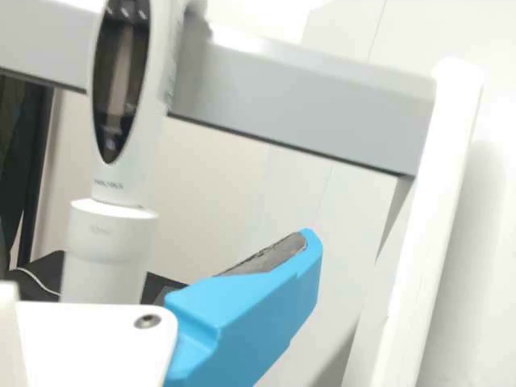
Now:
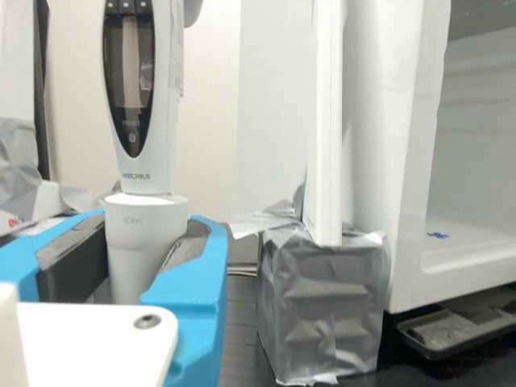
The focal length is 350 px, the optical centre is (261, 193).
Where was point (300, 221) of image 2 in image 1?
out of view
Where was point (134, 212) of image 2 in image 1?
moved
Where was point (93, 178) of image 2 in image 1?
[89, 188]
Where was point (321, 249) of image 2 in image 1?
out of view
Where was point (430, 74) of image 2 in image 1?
out of view
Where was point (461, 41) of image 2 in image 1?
out of view
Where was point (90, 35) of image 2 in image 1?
hidden
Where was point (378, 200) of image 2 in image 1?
out of view
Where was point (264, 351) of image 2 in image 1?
out of view
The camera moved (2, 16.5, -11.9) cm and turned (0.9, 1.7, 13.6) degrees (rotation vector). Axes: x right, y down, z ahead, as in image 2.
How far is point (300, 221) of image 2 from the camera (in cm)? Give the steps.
Match in image 1: out of view, so can't triangulate
Depth: about 33.2 cm
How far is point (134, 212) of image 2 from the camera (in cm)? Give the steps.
Match in image 1: it moved, so can't triangulate
Depth: about 10.9 cm
